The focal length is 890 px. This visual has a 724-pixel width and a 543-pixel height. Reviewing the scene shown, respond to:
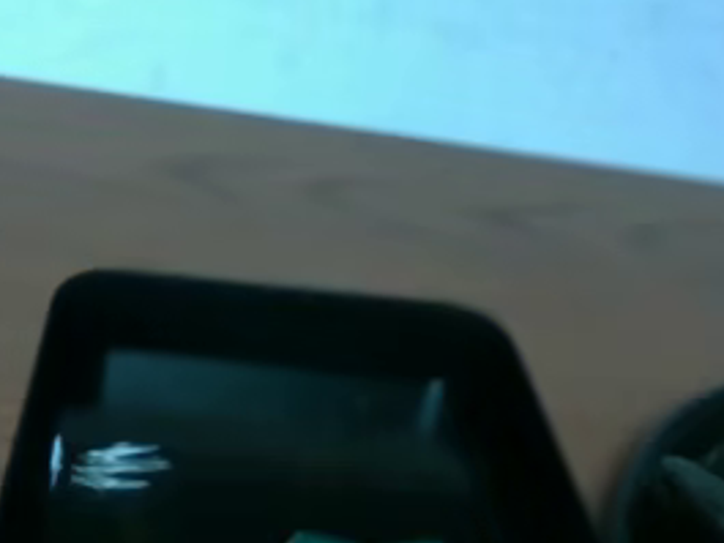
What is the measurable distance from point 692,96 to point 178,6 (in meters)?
0.349

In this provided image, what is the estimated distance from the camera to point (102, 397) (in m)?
0.353

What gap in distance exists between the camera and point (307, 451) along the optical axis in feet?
1.163

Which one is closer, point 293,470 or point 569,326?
point 293,470

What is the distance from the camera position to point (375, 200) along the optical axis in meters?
0.539

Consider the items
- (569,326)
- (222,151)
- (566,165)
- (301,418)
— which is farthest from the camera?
(566,165)

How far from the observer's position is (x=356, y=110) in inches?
23.65

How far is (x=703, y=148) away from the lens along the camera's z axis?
0.636m

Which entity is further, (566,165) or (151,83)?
(566,165)

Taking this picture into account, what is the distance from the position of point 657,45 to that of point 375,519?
15.67 inches

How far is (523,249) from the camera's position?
527 mm

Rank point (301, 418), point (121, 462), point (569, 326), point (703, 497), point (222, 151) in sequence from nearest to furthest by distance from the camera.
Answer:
point (703, 497), point (121, 462), point (301, 418), point (569, 326), point (222, 151)

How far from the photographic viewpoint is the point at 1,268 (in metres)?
0.407

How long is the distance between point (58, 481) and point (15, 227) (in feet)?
0.563

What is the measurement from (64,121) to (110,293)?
0.780 feet

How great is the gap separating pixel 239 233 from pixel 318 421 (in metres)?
0.144

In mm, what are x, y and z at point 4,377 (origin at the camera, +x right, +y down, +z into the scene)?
(-145, 43, 351)

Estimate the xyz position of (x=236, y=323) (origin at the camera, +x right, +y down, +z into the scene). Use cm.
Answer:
(-5.3, 2.1, 37.0)

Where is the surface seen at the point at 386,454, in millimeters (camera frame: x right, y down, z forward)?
(8, 72, 363)

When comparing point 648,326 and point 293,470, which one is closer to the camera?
point 293,470

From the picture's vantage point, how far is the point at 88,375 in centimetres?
35.5

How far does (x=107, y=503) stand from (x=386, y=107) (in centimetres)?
36.4

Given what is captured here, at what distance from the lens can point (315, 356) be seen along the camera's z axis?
38.3 centimetres
